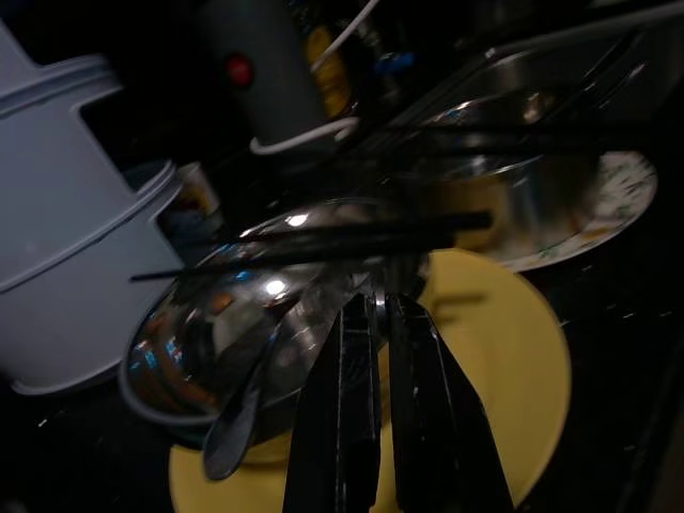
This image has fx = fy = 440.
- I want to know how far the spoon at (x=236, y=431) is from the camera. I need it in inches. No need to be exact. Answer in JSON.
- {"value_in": 6}
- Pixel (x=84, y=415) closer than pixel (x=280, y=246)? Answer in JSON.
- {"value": false}
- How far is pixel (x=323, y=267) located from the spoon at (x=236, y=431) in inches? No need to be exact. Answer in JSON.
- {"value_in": 4}
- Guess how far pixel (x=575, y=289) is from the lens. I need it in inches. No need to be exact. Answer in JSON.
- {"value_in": 10}
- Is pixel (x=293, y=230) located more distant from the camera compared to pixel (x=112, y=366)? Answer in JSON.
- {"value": false}
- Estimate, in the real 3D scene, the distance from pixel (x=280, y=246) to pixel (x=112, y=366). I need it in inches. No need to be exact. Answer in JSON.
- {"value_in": 8}
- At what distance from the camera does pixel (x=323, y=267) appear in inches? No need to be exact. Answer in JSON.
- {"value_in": 9}
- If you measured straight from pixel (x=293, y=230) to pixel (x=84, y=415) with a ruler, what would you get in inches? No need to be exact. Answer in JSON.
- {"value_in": 9}
